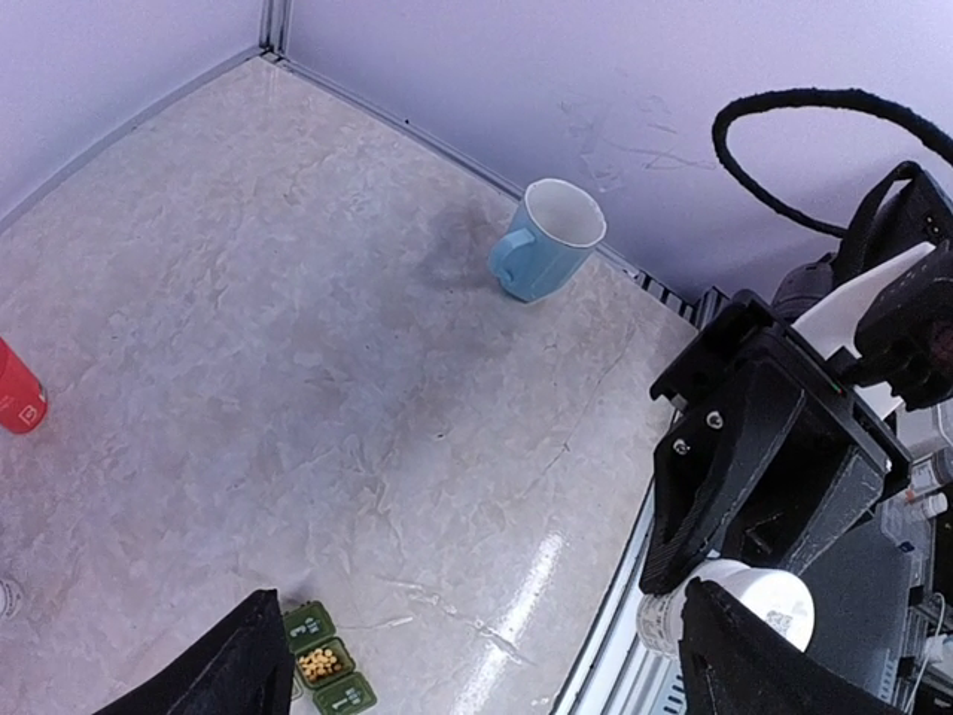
If the two objects were actually the same size, which would look bigger in the image, the pale blue mug at (517, 261) or the white pill bottle at (772, 595)?
[A] the pale blue mug
[B] the white pill bottle
=> B
If the white pill bottle at (772, 595) were moved halfway toward the orange bottle at (21, 391), would it then be left of the orange bottle at (21, 391) in the camera's view?
[A] yes
[B] no
=> B
A robot must reject the incorrect claim about distance to the camera. Which does it reject: the pale blue mug at (517, 261) is nearer or the orange bottle at (21, 391) is nearer?
[A] the pale blue mug is nearer
[B] the orange bottle is nearer
=> A
Scanning this photo from bottom to top, which of the white pill bottle at (772, 595) or the orange bottle at (21, 391) do you reach last?
[A] the white pill bottle
[B] the orange bottle
=> B
Would nudging the white pill bottle at (772, 595) leftward in the camera's view give it more room from the orange bottle at (21, 391)?
[A] yes
[B] no
=> B
